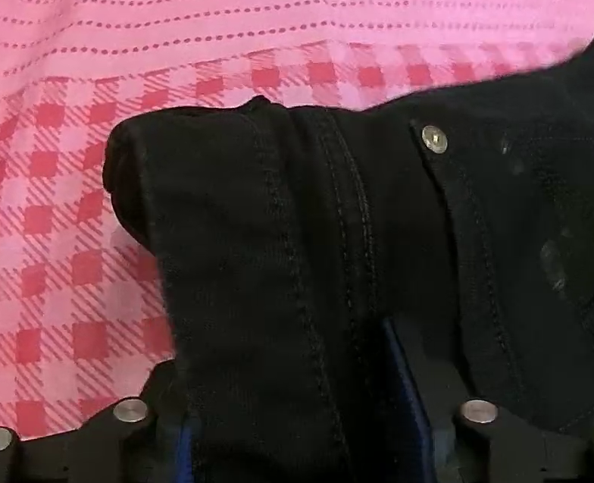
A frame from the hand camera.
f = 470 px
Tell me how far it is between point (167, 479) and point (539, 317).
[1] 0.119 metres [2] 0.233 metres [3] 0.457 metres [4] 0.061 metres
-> [1]
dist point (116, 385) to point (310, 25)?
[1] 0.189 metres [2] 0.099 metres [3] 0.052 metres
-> [1]
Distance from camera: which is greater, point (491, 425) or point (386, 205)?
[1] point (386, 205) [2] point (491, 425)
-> [1]
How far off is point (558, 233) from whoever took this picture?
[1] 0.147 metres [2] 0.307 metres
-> [1]
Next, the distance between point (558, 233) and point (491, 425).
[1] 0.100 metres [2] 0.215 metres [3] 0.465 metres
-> [1]
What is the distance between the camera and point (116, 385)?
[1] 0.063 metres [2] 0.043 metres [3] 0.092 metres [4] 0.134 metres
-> [4]
